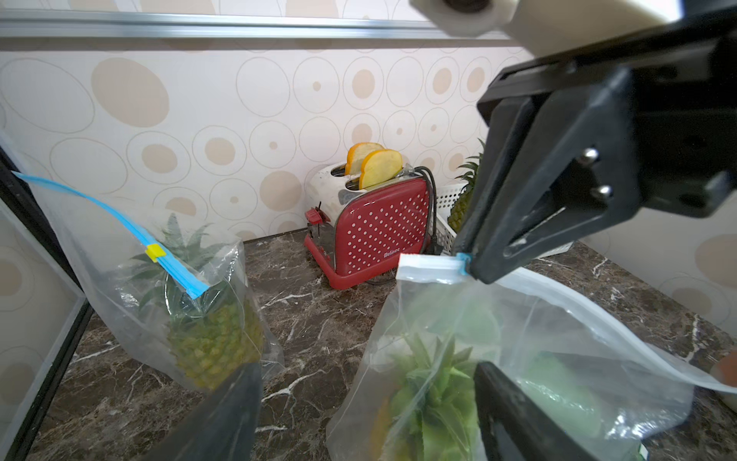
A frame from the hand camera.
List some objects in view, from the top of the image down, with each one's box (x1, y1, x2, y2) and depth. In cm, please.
- yellow bread slice: [345, 143, 384, 176]; 53.8 cm
- yellow bread slice: [359, 149, 403, 189]; 50.8 cm
- red polka dot toaster: [304, 164, 429, 290]; 48.0 cm
- green pineapple: [131, 214, 264, 390]; 32.1 cm

